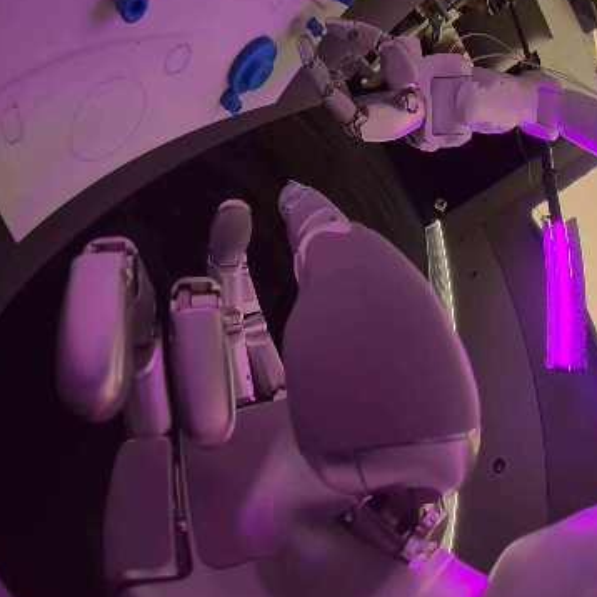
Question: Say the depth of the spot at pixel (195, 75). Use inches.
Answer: The camera is 5.6 inches from the spot at pixel (195, 75).

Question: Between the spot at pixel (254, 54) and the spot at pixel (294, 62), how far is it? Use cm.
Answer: 12.8 centimeters

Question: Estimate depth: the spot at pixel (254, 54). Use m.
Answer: I'd estimate 0.161 meters.

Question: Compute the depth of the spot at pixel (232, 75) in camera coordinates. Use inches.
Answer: It's about 6.8 inches away.

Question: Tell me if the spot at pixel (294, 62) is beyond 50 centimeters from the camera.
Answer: nope

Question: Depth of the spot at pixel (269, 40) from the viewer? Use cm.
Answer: The depth is 16.3 centimeters.

